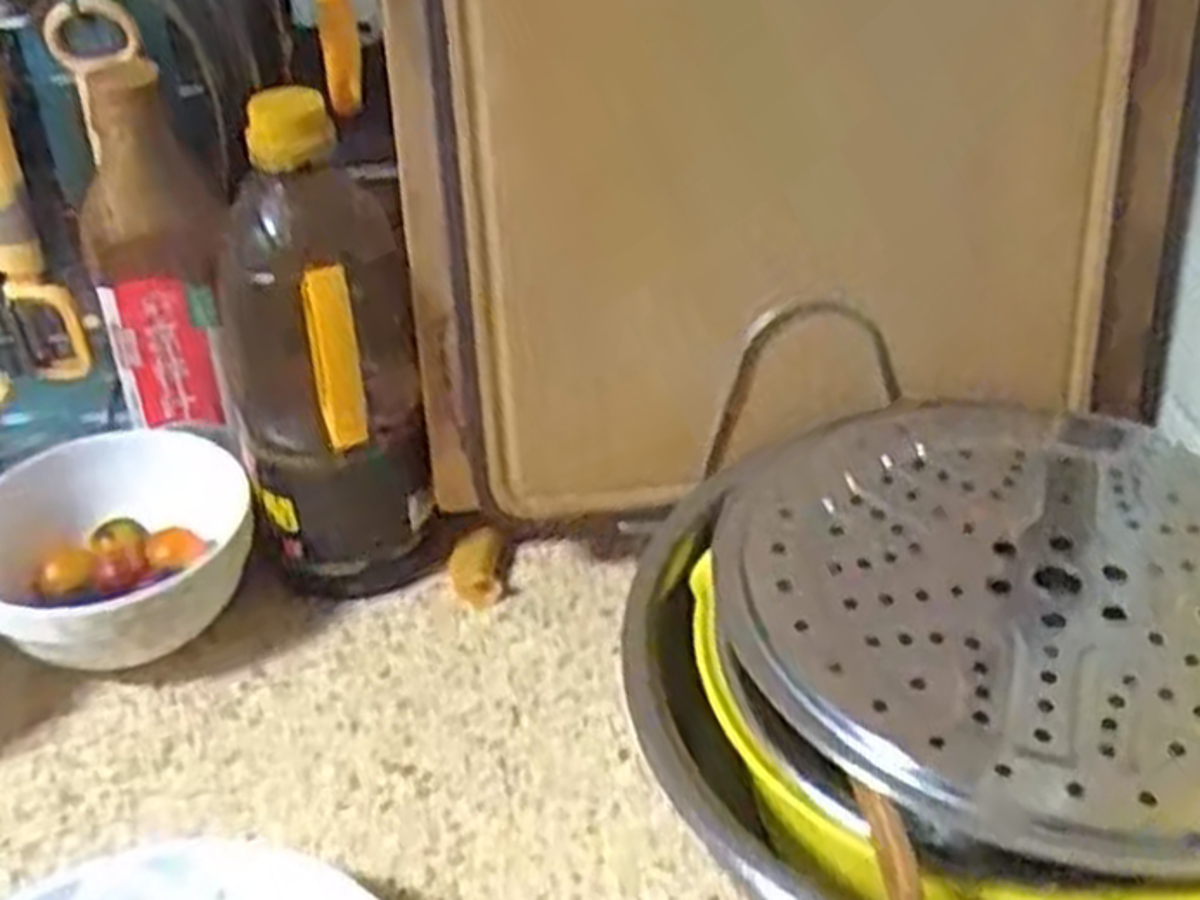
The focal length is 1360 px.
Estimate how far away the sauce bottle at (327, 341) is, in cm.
63.6
